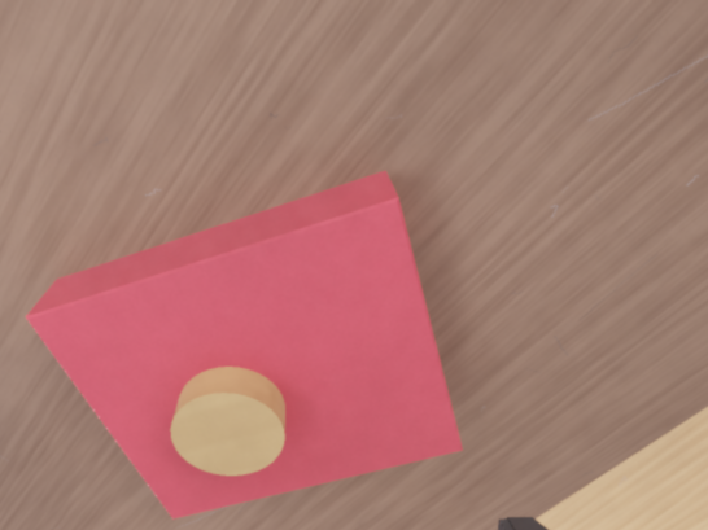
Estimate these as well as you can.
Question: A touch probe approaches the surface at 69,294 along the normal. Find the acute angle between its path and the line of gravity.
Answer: around 90 degrees

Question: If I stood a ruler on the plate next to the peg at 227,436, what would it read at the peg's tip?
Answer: around 0.8 cm

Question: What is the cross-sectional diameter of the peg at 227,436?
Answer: around 2.4 cm

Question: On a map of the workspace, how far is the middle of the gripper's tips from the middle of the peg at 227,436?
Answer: around 0.7 cm

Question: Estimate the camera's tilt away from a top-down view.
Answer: around 27 degrees

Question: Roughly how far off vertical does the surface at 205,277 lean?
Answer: around 90 degrees

